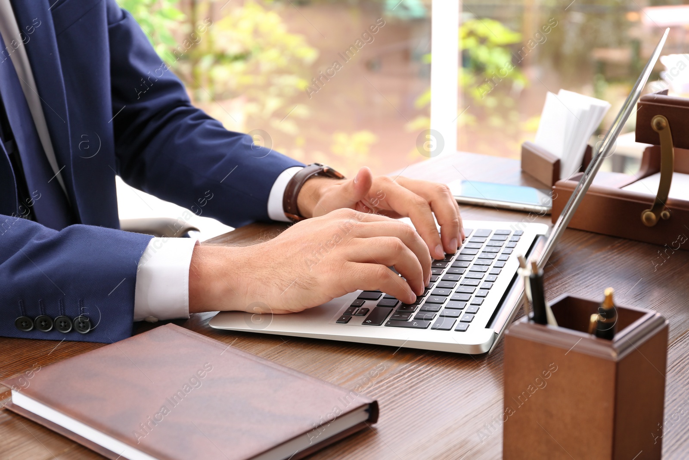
Q: Which lies at the greater depth: the smartphone on desk or the laptop keyboard?
A: the smartphone on desk
Q: the depth at the wooden desk organizer @ (545, 163)? In inches, please.
A: 44.9 inches
Q: Find the distance between the silver laptop @ (454, 284) and the laptop keyboard @ (443, 287). In inches, please.
A: 0.5 inches
Q: Depth estimate for the white dress shirt cuff @ (163, 279), please. In inches, please.
A: 31.0 inches
Q: Which of the silver laptop or the black pen @ (537, 295) is the shorter distance from the camera?
A: the black pen
